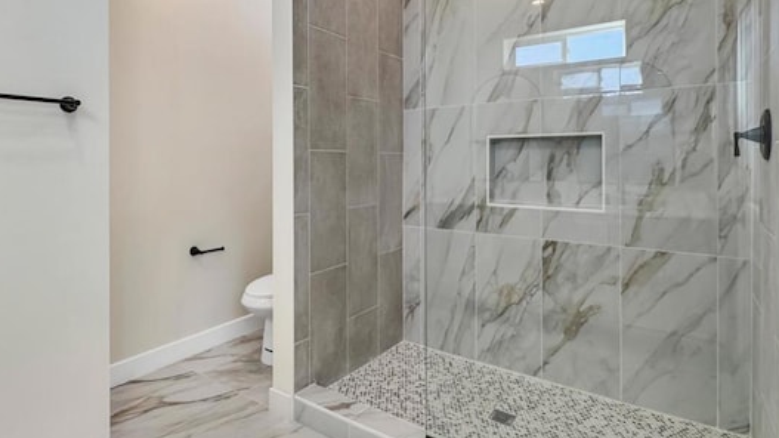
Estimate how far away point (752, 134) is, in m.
1.479
